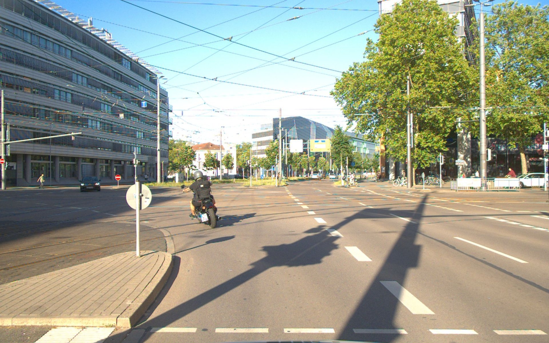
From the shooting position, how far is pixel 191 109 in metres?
29.9

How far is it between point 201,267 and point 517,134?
5458cm

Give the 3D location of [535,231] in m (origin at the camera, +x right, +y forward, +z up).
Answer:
(6.82, 12.28, -1.59)

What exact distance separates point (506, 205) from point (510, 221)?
6578 millimetres

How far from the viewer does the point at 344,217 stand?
15.7 m

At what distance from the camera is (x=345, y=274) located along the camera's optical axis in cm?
707

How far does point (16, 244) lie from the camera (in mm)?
10165

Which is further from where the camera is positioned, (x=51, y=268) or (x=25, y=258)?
(x=25, y=258)

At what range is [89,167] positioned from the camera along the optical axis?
79.6 m

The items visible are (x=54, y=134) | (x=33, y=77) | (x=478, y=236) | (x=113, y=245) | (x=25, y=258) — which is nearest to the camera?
(x=25, y=258)

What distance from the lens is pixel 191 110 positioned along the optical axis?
2991 centimetres

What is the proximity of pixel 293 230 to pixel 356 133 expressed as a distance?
147ft

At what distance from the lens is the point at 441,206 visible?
65.4 feet

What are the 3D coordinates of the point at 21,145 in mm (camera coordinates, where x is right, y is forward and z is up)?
(-34475, 61663, 2897)

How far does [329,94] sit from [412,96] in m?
14.8

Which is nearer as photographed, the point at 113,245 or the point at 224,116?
the point at 113,245

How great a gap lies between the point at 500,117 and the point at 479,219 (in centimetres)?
4030

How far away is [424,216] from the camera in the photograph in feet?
52.7

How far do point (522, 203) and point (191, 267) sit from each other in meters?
19.3

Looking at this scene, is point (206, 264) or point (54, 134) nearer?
point (206, 264)

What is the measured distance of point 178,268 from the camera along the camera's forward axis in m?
7.36

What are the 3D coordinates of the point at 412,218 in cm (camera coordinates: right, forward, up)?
(446, 1539, -158)

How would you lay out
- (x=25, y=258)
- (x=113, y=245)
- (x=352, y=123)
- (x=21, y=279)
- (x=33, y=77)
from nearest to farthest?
1. (x=21, y=279)
2. (x=25, y=258)
3. (x=113, y=245)
4. (x=352, y=123)
5. (x=33, y=77)
